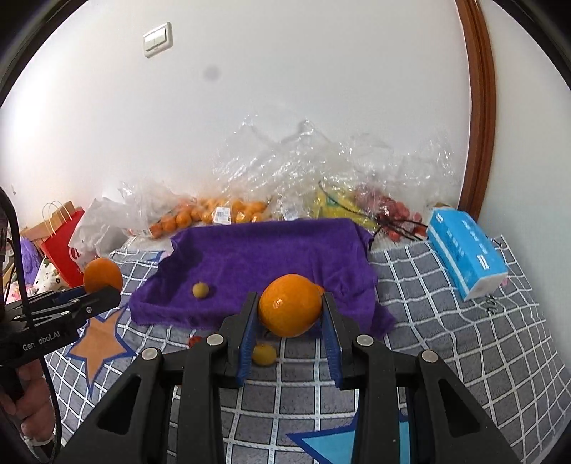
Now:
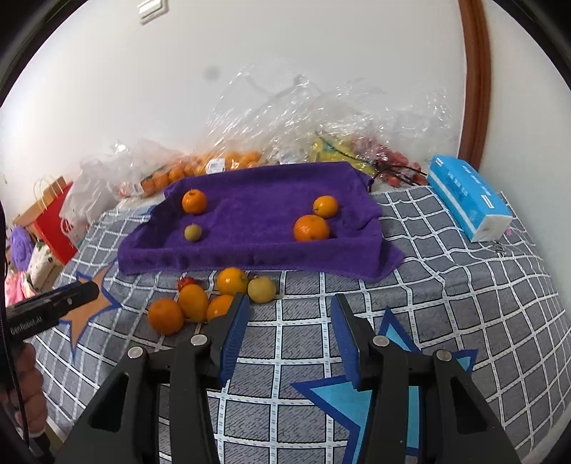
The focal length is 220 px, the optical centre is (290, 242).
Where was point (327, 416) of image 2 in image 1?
[314, 460]
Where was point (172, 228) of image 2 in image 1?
[180, 280]
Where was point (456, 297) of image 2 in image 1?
hidden
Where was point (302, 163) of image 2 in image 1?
[305, 219]
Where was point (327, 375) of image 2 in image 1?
[317, 428]
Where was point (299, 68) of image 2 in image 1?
[304, 114]
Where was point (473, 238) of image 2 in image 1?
[466, 297]
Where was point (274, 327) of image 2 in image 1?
[274, 387]
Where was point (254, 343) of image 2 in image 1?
[256, 399]
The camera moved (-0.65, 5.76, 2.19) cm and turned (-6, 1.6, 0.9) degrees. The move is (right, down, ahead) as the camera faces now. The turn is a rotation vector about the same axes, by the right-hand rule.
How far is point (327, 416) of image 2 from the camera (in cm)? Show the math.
In image 1: (314, 460)
Lens distortion: too large to triangulate
Estimated depth ~ 12.8 cm
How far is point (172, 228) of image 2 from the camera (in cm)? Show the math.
In image 1: (180, 280)
Lens distortion: too large to triangulate
Estimated depth ~ 32.9 cm
